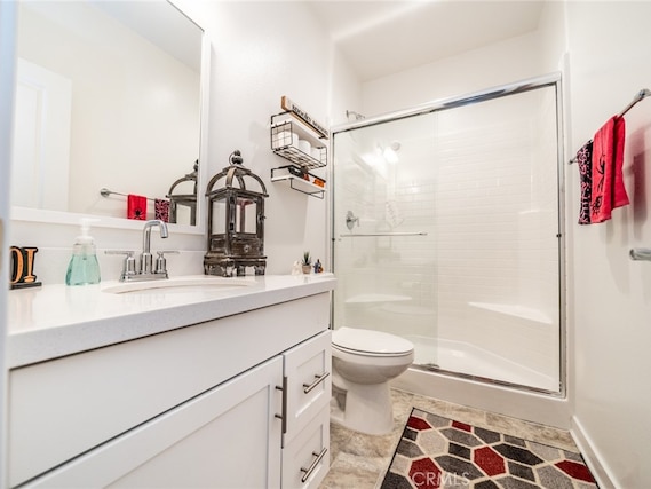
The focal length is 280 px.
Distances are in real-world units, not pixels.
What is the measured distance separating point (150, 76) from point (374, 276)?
182cm

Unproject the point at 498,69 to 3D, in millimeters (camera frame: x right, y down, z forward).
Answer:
(1379, -1389, 2148)

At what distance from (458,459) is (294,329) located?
975 mm

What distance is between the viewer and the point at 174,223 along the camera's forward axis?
1.09m

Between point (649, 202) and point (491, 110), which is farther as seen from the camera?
point (491, 110)

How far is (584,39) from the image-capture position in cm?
121

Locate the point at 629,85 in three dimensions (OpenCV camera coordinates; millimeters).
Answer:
(979, -510, 846)

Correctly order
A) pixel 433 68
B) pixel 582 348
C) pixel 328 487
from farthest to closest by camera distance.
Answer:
pixel 433 68 > pixel 582 348 > pixel 328 487

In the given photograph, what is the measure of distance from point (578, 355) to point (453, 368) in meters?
0.67

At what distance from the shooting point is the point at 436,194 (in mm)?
2322

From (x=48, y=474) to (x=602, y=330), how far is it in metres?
1.61

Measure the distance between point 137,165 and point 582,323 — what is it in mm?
1984

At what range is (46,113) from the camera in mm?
806

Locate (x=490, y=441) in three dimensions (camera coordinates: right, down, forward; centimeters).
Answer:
(78, 92, 127)

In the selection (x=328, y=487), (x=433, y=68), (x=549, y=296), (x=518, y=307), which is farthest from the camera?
(x=433, y=68)

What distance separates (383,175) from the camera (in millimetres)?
2358

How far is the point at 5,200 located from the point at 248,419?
67 centimetres

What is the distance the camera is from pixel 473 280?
2229mm

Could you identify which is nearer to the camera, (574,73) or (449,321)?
(574,73)

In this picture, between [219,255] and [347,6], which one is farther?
[347,6]

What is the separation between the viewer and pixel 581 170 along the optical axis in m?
1.12

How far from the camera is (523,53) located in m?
2.06

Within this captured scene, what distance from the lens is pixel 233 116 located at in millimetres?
1336
